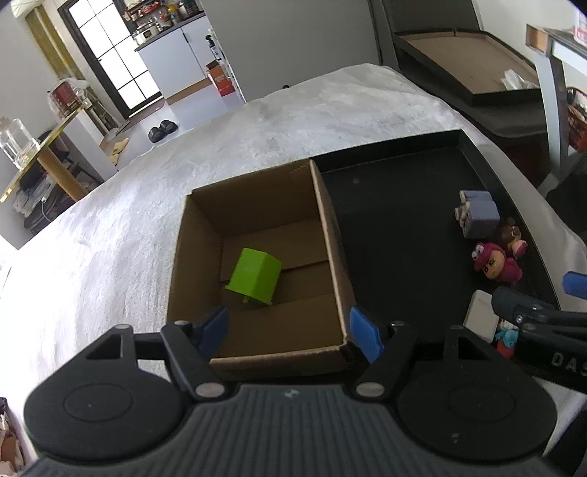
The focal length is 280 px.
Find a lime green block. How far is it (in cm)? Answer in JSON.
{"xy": [257, 270], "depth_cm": 26.5}
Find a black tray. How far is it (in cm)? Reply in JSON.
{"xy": [394, 192], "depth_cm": 33.4}
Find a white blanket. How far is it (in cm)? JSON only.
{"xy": [96, 270], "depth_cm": 44.4}
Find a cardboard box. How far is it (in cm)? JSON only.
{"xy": [276, 211], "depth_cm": 32.4}
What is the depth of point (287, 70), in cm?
133.1
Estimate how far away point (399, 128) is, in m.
0.416
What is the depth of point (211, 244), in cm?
32.8
